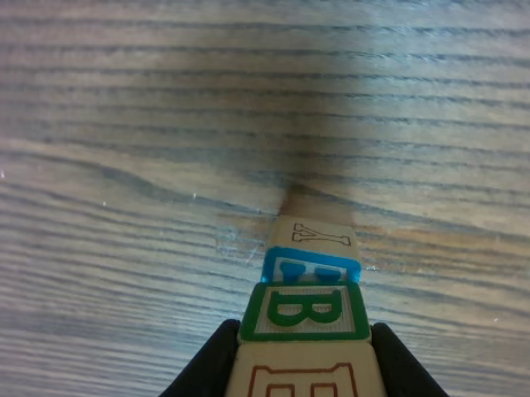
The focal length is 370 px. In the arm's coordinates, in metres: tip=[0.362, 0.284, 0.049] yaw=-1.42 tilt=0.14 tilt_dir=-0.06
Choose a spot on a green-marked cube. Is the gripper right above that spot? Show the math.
Green-marked cube: at (295, 311)
Going straight down, the gripper lands at: (313, 255)
Error right in the image ≈ -0.005 m
Error up in the image ≈ 0.010 m (measured parallel to the ground, though from here the point appears below the landing spot)
Image right, in the arm's axes = (cos(yaw), sin(yaw)) = (cos(-1.42), sin(-1.42)) = (0.150, -0.989)
Image up, in the arm's axes = (-sin(yaw), cos(yaw)) = (0.989, 0.150)
Move = error right * image right + error up * image up = -0.005 * (0.150, -0.989) + 0.010 * (0.989, 0.150) = (0.009, 0.006) m
Goal = tip + move = (0.362, 0.284) + (0.009, 0.006) = (0.371, 0.290) m
Distance to move = sqrt(0.009^2 + 0.006^2) = 0.011 m
Lined up (within 0.02 m)? 0.011 < 0.02, so yes
